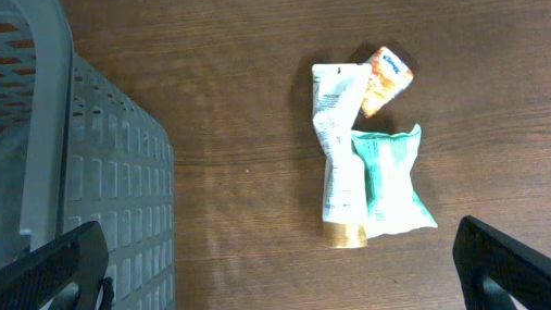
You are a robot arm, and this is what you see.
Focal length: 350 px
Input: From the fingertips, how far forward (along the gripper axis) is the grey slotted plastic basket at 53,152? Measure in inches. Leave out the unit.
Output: 3
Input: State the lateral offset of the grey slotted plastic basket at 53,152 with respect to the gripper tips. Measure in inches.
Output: left: 4
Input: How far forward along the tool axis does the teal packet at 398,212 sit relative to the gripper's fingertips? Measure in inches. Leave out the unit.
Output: 9
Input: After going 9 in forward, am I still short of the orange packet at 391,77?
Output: yes
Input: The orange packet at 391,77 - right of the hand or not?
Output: yes
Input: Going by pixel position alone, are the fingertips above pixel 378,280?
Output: yes
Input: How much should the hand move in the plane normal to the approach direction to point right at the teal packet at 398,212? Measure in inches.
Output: right: 5 / down: 7
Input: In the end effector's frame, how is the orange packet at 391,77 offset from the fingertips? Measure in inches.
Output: right: 5 / down: 3 / forward: 13
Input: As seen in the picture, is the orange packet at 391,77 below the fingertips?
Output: no
